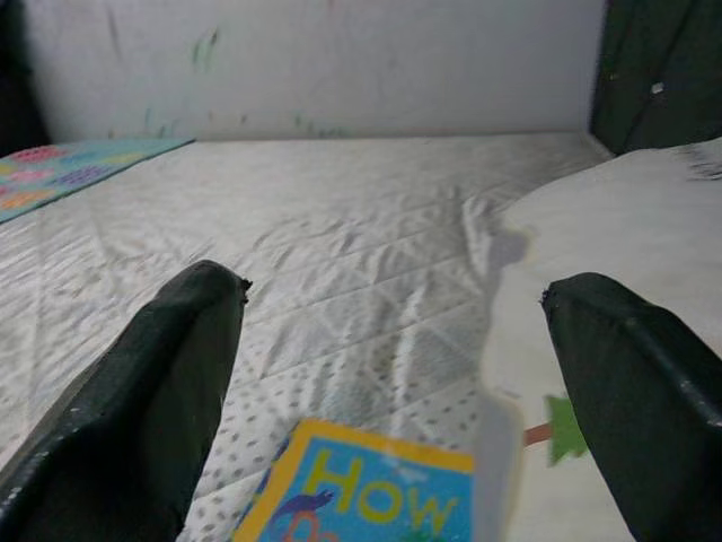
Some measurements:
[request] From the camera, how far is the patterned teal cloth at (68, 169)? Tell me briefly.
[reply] Maybe 126.5 centimetres.
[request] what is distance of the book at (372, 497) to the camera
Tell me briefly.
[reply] Roughly 33.3 centimetres from the viewpoint.
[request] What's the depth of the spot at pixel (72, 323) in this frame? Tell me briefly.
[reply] The camera is 56.9 centimetres from the spot at pixel (72, 323).
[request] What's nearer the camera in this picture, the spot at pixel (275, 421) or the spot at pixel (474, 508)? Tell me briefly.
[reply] Closer: the spot at pixel (474, 508)
